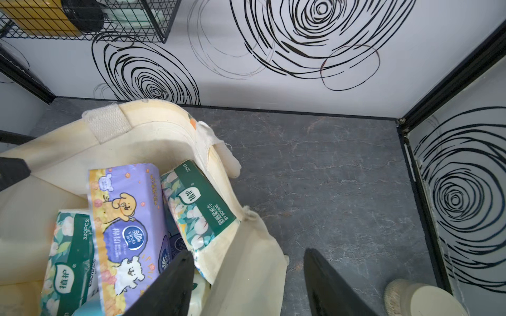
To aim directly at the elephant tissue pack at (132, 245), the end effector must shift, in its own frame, down.
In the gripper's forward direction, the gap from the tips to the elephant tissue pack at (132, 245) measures 5.8 centimeters.
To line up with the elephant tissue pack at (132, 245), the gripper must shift left.
